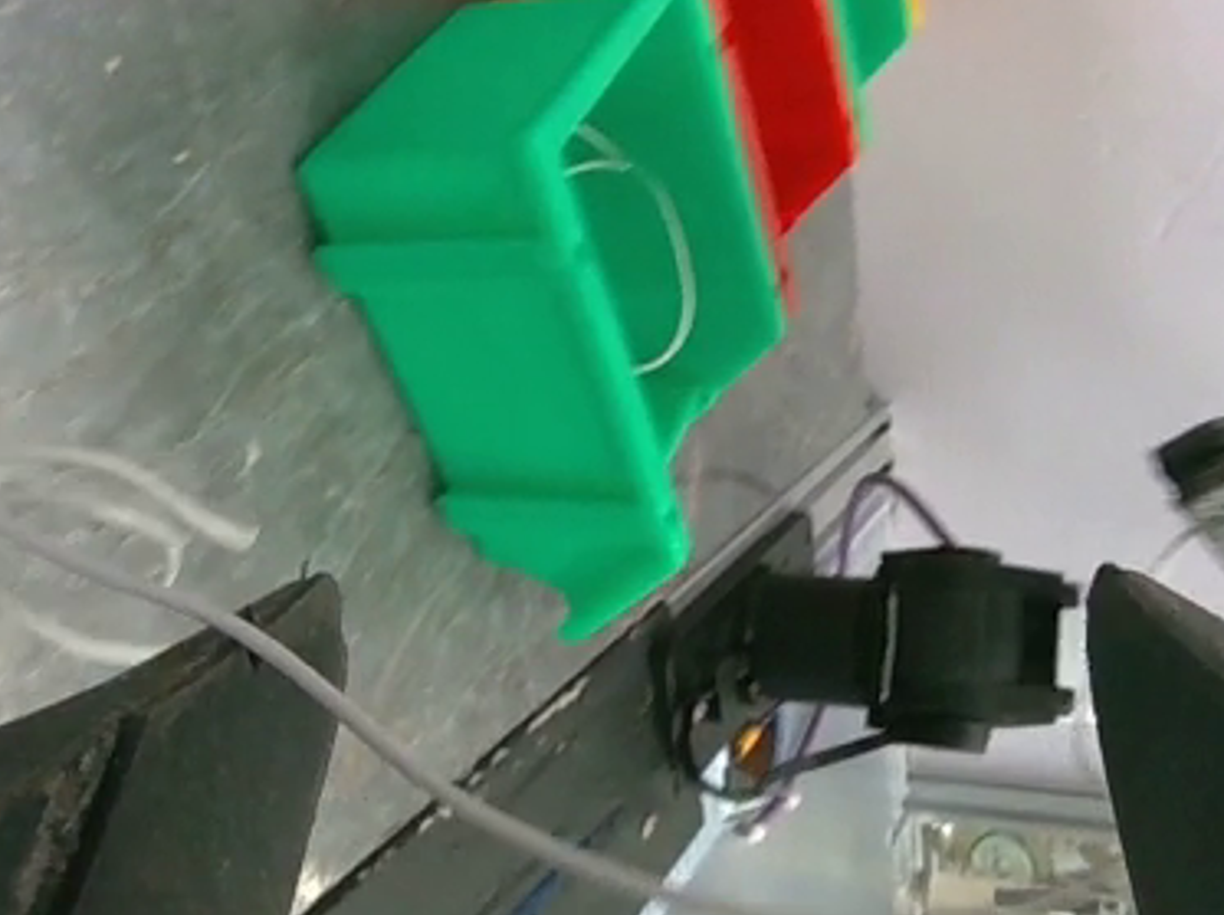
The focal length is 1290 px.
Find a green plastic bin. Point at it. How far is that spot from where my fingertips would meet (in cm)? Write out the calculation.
Where the fingertips would meet: at (708, 601), depth ≈ 14.9 cm
Green plastic bin: at (516, 280), depth ≈ 32.2 cm
Forward = object depth − fingertip depth = 32.2 − 14.9 = 17.3 cm
Right of the fingertips ≈ -5.1 cm
Down from the fingertips ≈ -5.8 cm
Distance = √(forward² + right² + down²) = √(17.3² + (-5.1)² + (-5.8)²) = 18.9 cm
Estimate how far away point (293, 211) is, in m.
0.332
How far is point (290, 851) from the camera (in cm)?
12.9
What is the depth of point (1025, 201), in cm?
83.0
